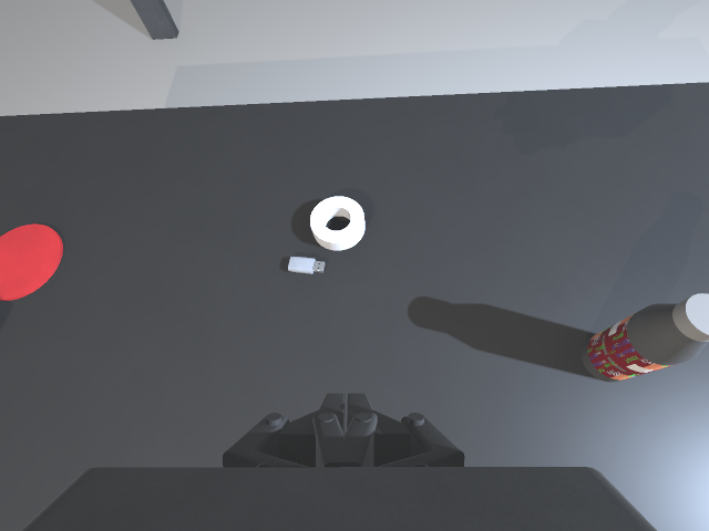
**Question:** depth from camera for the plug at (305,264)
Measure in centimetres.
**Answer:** 43.5 cm

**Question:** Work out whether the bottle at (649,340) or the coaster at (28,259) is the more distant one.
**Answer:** The coaster

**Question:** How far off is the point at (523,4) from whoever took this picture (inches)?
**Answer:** 65.4 in

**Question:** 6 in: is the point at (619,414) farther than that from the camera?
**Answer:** Yes

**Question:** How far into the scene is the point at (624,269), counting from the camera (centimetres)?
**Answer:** 41.4 cm

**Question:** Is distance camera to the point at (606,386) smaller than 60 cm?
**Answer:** Yes

